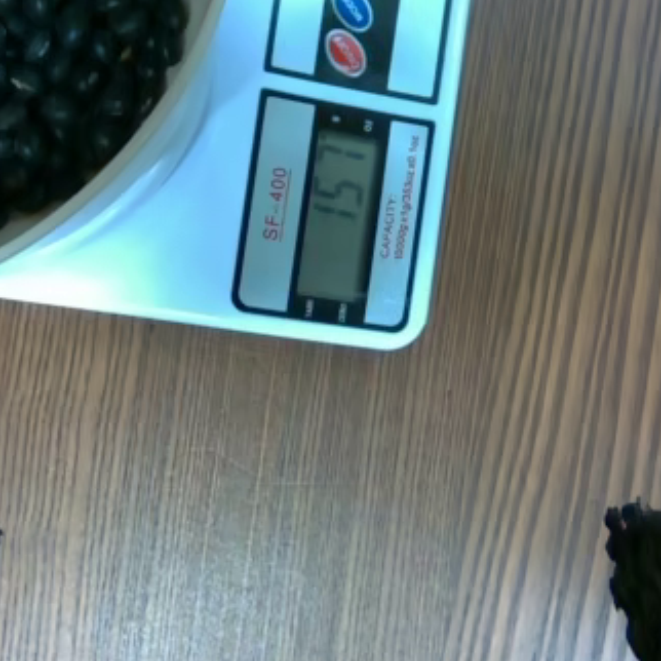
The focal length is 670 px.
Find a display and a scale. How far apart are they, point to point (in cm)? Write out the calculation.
Display: pixel (343, 185), depth ≈ 20.5 cm
Scale: pixel (280, 245), depth ≈ 20.2 cm
Difference in the image plane ≈ 2.7 cm
Depth difference = 20.5 − 20.2 = 0.3 cm
Total distance = √(difference in the image plane² + depth difference²) = √(2.7² + 0.3²) = 2.7 cm
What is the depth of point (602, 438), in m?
0.226
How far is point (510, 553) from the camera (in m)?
0.224
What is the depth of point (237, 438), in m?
0.220
